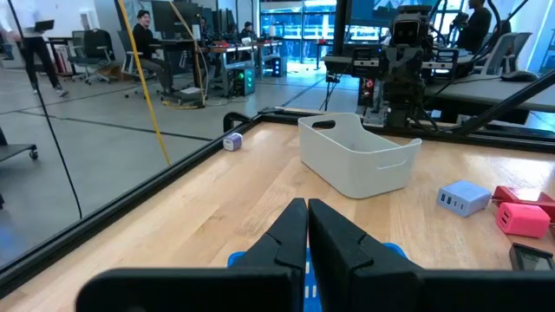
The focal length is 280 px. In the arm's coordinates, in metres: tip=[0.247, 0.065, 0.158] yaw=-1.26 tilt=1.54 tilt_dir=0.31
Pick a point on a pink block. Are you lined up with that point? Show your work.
Pink block: pixel (523, 219)
Where the gripper would land if lowered straight down: below the image
Gap right in the image ≈ 0.292 m
Gap up in the image ≈ 0.199 m
Image right, in the arm's axes = (cos(yaw), sin(yaw)) = (cos(-1.26), sin(-1.26)) = (0.306, -0.952)
Image up, in the arm's axes = (-sin(yaw), cos(yaw)) = (0.952, 0.306)
Move = gap right * image right + gap up * image up = 0.292 * (0.306, -0.952) + 0.199 * (0.952, 0.306) = (0.279, -0.217) m
New position = tip + move = (0.247, 0.065) + (0.279, -0.217) = (0.526, -0.152) m
Length of the move = sqrt(0.279^2 + (-0.217)^2) = 0.353 m
Lined up (within 0.02 m)? 0.353 >= 0.02, so no
